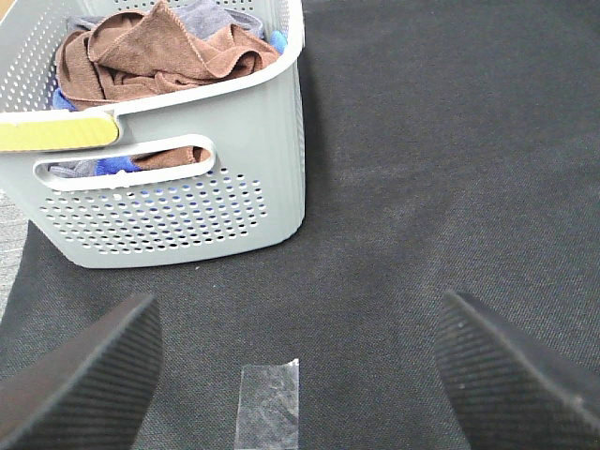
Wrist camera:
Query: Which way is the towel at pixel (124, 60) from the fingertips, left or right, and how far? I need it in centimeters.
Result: 16.7 to the left
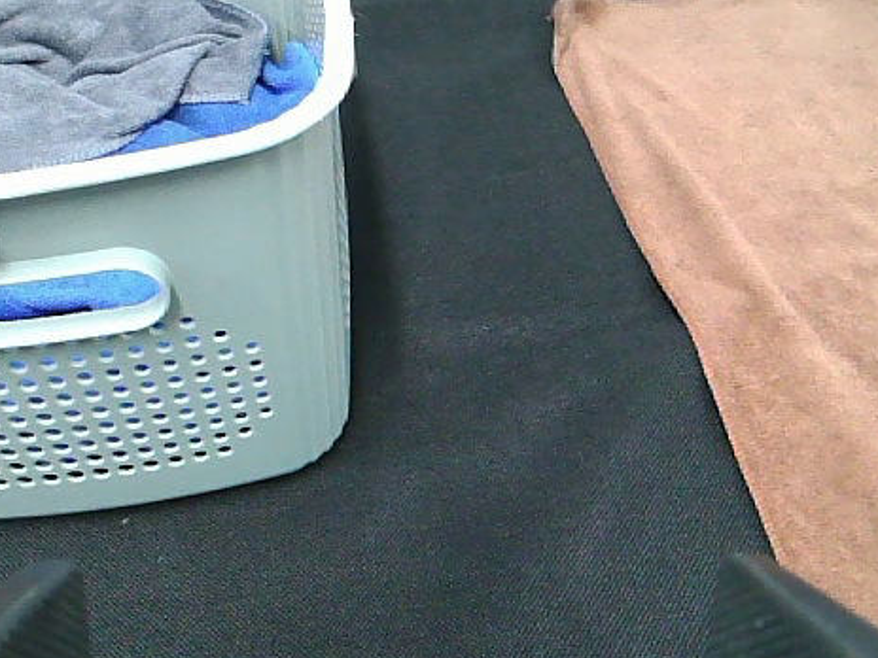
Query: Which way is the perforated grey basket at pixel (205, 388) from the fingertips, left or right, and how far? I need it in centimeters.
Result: 7.1 to the left
